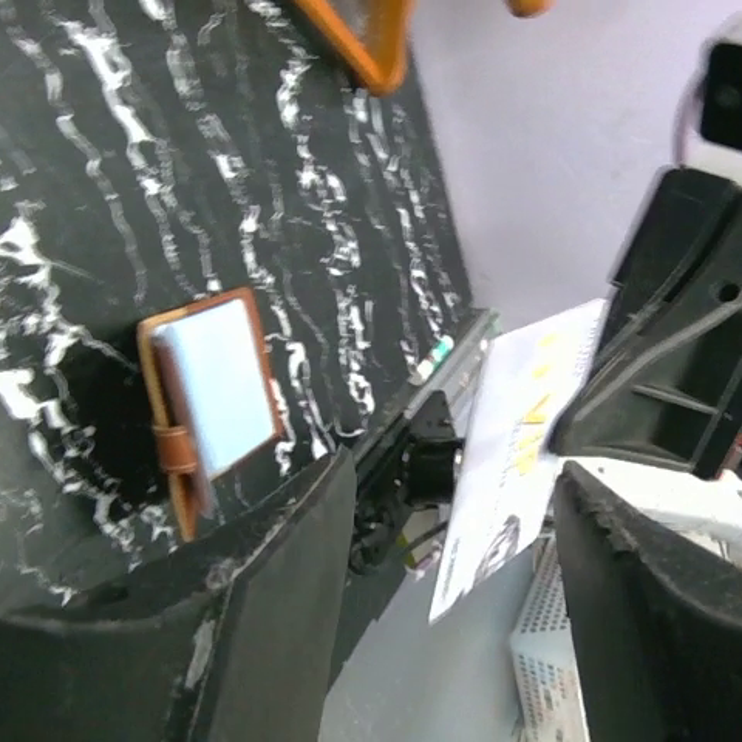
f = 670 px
Give the distance from the end effector fingertips to the orange-brown leather-look folding card holder at column 203, row 356. 28.8 centimetres.
